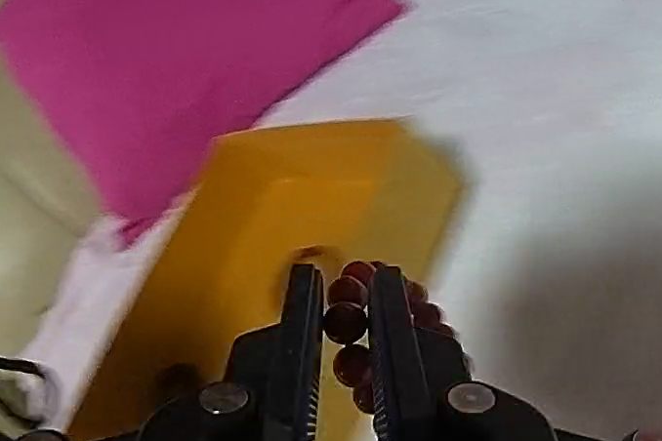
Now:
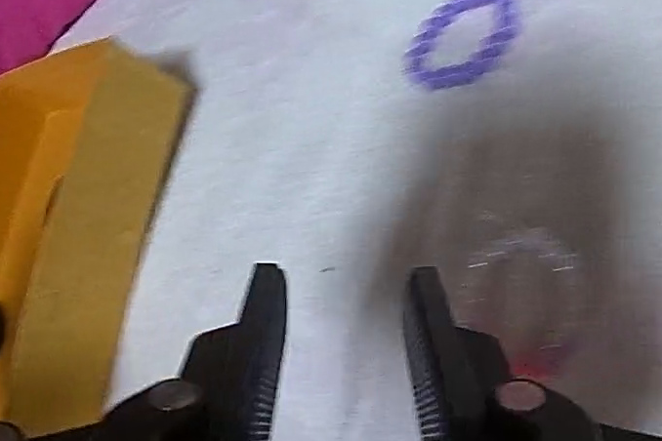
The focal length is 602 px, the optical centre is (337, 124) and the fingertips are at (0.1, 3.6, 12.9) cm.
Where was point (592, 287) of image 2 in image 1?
out of view
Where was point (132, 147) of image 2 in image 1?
[406, 233]
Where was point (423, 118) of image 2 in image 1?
out of view
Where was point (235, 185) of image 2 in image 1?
[514, 288]
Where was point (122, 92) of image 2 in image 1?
[410, 175]
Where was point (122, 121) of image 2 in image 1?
[404, 205]
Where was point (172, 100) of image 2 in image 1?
[445, 190]
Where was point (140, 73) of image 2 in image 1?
[424, 159]
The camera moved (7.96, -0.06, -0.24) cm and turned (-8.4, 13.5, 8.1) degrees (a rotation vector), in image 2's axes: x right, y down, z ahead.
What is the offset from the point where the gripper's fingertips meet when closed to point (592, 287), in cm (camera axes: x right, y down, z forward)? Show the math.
Same point in image 1: out of view, so can't triangulate
Depth ≈ 18.3 cm
Right of the camera ≈ 8.5 cm
Down from the camera ≈ 5.5 cm
From the fingertips = (right, down, depth) - fingertips = (8.5, 5.5, 18.3) - (0.1, 3.6, 12.9) = (8.4, 1.9, 5.4) cm
Is that point where the fingertips would close? no
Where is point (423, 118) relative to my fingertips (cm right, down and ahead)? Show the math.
Same point in image 1: out of view, so can't triangulate
Depth ≈ 26.4 cm
Right of the camera = (x - centre x) * depth / focal length = (423 - 337) * 26.4 / 602 = 3.8 cm
Down from the camera = (y - centre y) * depth / focal length = (118 - 124) * 26.4 / 602 = -0.3 cm
From the fingertips = (right, down, depth) - fingertips = (3.8, -0.3, 26.4) - (0.1, 3.6, 12.9) = (3.7, -3.9, 13.5) cm
Is that point where the fingertips would close? no
